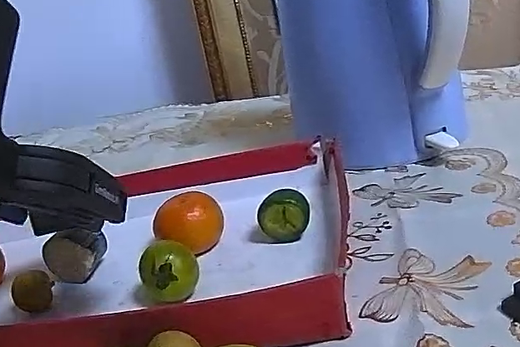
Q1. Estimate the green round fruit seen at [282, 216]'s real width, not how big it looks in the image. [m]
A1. Somewhere near 0.032m.

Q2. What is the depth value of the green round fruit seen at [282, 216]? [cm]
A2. It's about 37.9cm away.

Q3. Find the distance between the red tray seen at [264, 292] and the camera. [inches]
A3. Estimated at 10.9in.

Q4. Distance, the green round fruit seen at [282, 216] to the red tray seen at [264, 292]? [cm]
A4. It's about 10.8cm.

